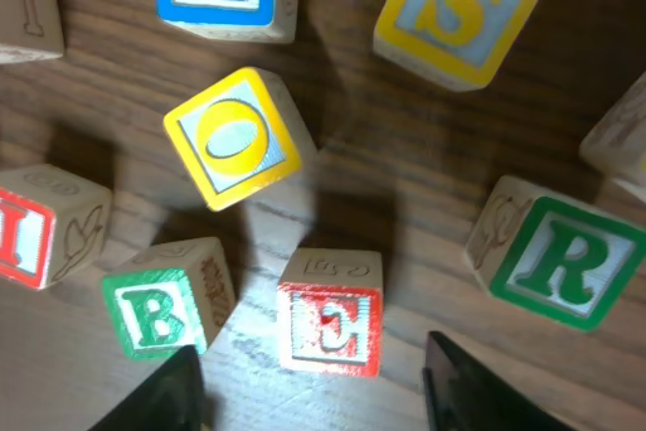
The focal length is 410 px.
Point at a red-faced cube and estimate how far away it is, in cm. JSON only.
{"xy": [37, 214], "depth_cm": 12.4}
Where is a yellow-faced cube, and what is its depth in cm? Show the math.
Pixel: (446, 38)
Edge pixels: (373, 45), (510, 45)
Apparent span = 510 - 373 = 137 px
Physical span ≈ 3.2 cm
Depth = focal length * physical span / apparent span = 410 * 3.2 / 137 = 9.6 cm
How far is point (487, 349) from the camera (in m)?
0.144
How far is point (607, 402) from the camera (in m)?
0.142
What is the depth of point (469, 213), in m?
0.132
